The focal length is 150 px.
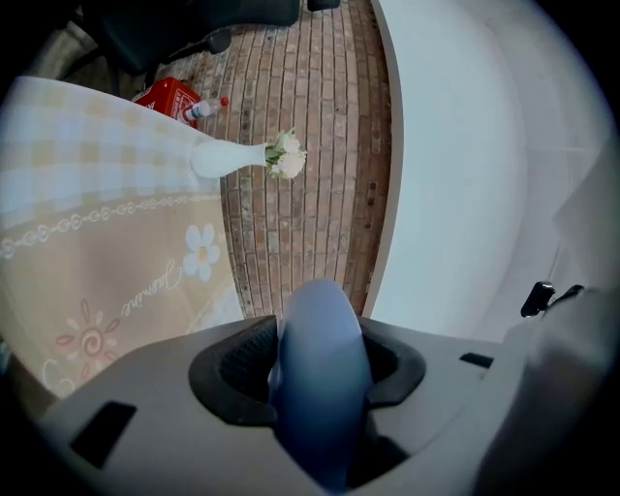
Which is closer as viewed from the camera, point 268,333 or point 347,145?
point 268,333

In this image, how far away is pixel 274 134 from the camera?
1.912 ft

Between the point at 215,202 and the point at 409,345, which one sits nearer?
the point at 409,345

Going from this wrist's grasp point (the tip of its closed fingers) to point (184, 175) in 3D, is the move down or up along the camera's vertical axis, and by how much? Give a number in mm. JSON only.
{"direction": "up", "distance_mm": 254}

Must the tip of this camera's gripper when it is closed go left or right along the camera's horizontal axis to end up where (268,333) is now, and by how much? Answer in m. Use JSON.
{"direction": "left", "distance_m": 0.037}

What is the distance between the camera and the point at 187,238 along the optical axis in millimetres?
353

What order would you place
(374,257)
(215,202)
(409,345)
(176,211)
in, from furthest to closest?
(374,257) > (215,202) > (176,211) > (409,345)

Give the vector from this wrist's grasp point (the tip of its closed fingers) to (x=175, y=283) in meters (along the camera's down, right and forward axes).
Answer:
(0.042, -0.364, 0.193)

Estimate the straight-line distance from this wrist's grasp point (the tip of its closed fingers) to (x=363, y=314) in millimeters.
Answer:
953

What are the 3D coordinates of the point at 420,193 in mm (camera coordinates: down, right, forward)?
(-253, 517, 564)

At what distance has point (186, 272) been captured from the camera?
347 mm

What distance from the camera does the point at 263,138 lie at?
1.921ft

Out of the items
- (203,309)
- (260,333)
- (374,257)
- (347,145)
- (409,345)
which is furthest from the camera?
(374,257)

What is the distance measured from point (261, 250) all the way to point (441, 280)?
3.679ft

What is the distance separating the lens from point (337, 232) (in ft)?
2.484

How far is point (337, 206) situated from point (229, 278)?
2.032 feet

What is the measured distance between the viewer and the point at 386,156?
0.635 m

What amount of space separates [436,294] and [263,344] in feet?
3.764

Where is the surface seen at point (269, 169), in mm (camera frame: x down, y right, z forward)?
(-218, -111, 371)

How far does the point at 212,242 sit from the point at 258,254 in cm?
30.5

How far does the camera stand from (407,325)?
0.863 metres

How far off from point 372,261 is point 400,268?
174 mm

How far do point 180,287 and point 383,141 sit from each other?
1024mm

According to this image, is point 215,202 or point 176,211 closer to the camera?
point 176,211

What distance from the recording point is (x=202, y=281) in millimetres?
425

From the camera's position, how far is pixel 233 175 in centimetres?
63.5

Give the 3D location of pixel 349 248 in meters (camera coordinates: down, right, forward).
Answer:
(0.005, 0.217, 0.793)
